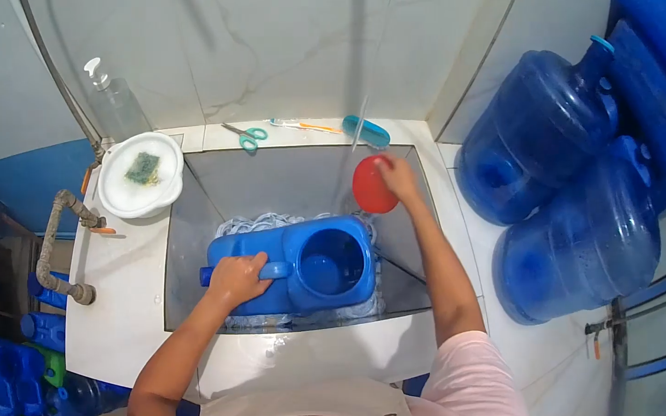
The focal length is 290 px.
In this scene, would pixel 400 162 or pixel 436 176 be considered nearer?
pixel 400 162

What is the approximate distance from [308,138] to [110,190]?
0.465 metres

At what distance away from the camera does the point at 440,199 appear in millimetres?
644

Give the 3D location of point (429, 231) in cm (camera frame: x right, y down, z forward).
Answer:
(15.8, 3.8, 44.6)

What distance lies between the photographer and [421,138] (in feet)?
2.335

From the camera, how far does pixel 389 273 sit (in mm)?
934

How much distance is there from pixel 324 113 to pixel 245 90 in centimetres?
20.1

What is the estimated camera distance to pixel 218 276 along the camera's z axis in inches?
16.61

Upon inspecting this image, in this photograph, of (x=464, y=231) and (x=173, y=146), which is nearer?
(x=173, y=146)

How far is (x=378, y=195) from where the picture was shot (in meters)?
0.577

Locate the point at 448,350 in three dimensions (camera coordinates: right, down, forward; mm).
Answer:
(143, 170, 289)

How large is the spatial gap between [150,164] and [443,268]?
589mm

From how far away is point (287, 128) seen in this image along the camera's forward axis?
26.00 inches

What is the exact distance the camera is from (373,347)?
481mm

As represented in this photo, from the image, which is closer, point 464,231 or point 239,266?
point 239,266

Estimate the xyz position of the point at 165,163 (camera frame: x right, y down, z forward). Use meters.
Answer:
(-0.347, -0.092, 0.512)

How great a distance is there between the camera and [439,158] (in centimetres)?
69.7

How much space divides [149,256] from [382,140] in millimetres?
586

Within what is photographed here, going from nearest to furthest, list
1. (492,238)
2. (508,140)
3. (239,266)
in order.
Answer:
1. (239,266)
2. (508,140)
3. (492,238)

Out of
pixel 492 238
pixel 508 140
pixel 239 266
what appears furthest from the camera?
pixel 492 238

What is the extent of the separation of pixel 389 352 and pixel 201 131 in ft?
2.129

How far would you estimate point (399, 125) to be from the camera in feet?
2.364

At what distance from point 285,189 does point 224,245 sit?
441 millimetres
